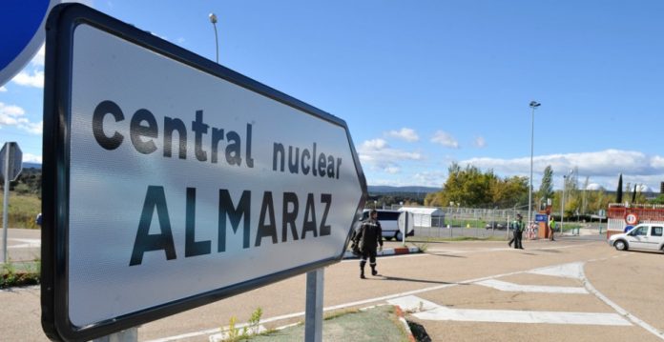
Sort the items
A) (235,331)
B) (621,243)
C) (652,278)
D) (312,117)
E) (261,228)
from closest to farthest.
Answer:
(261,228), (312,117), (235,331), (652,278), (621,243)

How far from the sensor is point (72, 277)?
3.26ft

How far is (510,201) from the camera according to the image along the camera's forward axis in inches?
2911

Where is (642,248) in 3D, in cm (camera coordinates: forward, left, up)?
(2380, -1582, -394)

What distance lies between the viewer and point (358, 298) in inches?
341

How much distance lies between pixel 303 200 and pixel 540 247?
25088mm

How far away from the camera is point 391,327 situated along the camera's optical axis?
237 inches

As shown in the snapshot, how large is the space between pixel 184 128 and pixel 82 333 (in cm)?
59

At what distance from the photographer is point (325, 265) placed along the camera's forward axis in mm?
2365

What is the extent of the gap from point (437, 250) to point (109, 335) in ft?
63.2

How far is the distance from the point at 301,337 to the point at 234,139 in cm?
424

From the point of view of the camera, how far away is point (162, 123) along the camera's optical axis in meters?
1.26

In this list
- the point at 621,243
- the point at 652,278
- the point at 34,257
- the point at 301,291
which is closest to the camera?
the point at 301,291

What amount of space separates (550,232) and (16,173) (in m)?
32.5

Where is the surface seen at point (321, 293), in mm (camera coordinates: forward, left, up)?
(2463, 58, -649)

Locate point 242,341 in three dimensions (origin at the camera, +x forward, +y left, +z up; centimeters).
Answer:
(510, 97, -186)

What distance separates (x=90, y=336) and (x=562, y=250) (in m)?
24.8

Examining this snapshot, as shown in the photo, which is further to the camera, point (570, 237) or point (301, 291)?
point (570, 237)

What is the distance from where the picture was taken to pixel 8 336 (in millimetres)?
5445

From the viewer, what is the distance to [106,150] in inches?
42.5

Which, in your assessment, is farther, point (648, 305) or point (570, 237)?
point (570, 237)

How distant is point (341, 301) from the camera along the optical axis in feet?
27.5

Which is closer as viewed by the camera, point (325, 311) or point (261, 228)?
point (261, 228)
